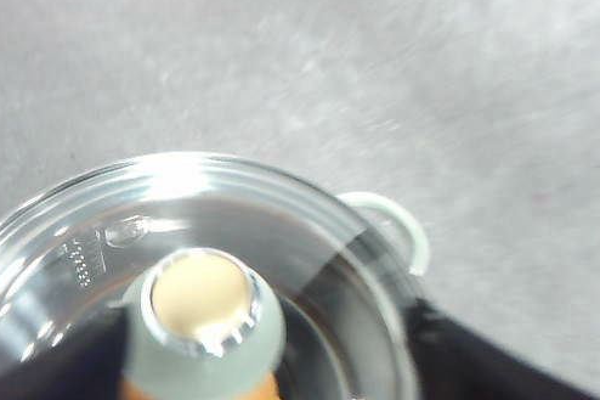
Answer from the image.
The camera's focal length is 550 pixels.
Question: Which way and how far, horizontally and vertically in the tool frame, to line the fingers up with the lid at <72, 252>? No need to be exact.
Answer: Left 105 mm, down 54 mm.

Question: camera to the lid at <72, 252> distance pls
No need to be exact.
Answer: About 296 mm.

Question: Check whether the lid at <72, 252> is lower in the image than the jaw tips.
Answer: No.

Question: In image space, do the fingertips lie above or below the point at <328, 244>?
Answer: Below.

